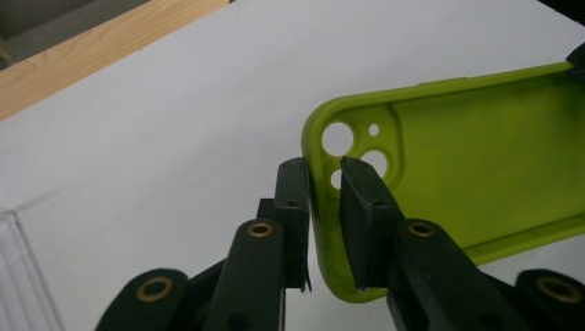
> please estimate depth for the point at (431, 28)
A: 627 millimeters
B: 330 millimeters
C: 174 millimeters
B: 330 millimeters
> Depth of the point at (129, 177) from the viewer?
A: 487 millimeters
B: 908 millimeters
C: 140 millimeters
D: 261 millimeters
D: 261 millimeters
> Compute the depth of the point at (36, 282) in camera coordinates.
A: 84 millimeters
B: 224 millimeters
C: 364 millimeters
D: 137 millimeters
B: 224 millimeters
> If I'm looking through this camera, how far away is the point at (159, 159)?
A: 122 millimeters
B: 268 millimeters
B: 268 millimeters
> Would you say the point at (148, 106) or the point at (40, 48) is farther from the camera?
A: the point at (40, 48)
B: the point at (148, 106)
A: the point at (40, 48)
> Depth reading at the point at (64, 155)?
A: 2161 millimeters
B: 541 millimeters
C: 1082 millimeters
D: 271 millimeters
D: 271 millimeters
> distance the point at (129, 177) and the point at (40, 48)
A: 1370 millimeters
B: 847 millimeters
A: 1370 millimeters
